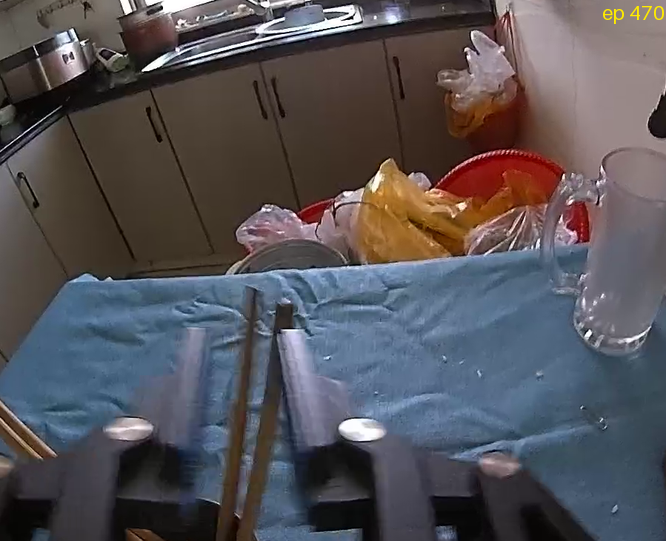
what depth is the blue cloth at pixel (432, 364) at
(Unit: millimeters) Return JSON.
{"answer_mm": 373}

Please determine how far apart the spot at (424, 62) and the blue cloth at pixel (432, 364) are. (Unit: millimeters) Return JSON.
{"answer_mm": 1063}

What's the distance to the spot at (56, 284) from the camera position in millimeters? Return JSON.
{"answer_mm": 1268}

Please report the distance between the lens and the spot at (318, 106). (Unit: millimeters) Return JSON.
{"answer_mm": 1293}

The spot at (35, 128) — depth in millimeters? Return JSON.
{"answer_mm": 1161}

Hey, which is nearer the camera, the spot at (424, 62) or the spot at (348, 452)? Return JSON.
{"answer": "spot at (348, 452)"}

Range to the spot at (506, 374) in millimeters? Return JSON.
{"answer_mm": 351}

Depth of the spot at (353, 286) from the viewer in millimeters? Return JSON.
{"answer_mm": 458}

